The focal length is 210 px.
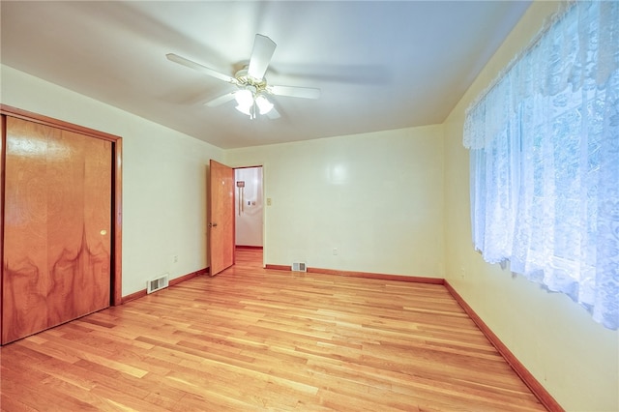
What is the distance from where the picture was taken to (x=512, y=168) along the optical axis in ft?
4.24

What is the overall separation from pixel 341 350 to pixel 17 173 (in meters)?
3.09

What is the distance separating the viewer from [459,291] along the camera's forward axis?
2441mm

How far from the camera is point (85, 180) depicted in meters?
2.19

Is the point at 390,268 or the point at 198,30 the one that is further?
the point at 390,268

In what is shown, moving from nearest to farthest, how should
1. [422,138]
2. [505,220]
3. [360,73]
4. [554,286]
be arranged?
[554,286] < [505,220] < [360,73] < [422,138]

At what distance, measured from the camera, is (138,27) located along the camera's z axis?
1339 mm

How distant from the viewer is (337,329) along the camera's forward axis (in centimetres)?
194

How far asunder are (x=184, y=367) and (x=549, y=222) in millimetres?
2396

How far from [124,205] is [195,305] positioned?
1.48m

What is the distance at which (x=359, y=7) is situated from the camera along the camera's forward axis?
121 cm

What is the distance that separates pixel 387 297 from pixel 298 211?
6.38 feet

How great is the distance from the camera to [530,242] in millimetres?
1140

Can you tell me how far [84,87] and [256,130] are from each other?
1772 mm

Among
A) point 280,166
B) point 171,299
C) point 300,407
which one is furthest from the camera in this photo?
point 280,166

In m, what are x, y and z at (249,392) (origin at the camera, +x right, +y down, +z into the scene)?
(-0.38, 1.16, 1.29)

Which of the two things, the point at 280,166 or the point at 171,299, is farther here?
the point at 280,166

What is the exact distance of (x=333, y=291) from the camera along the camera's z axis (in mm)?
2820

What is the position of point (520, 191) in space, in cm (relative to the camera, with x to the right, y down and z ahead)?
(125, -9, 122)

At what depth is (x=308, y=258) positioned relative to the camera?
369 centimetres

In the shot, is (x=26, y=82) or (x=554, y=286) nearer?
(x=554, y=286)

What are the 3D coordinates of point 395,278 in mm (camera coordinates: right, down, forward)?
(1330, 1120, 3217)

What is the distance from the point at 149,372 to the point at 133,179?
86.3 inches
